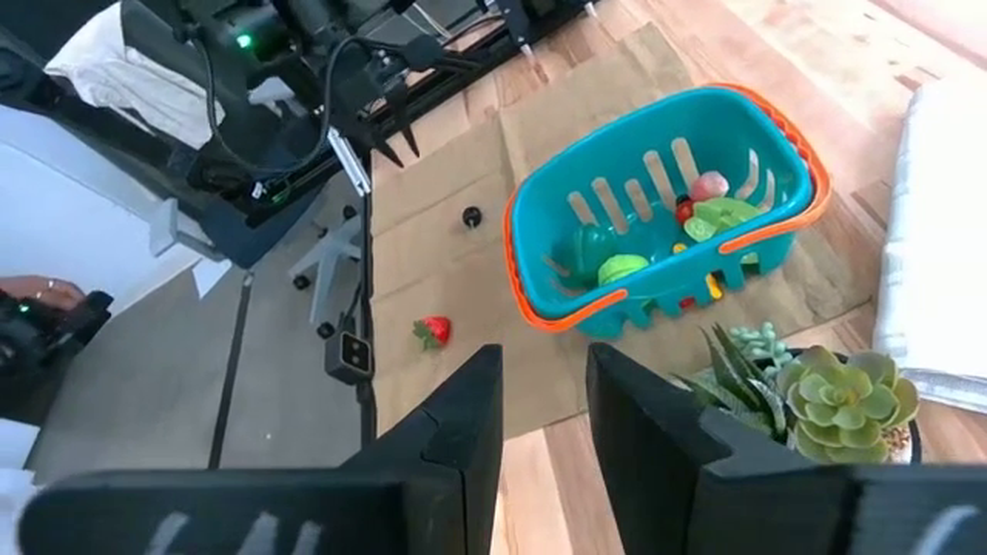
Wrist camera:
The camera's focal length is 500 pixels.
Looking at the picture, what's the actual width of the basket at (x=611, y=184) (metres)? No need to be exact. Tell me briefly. Around 0.24 metres across.
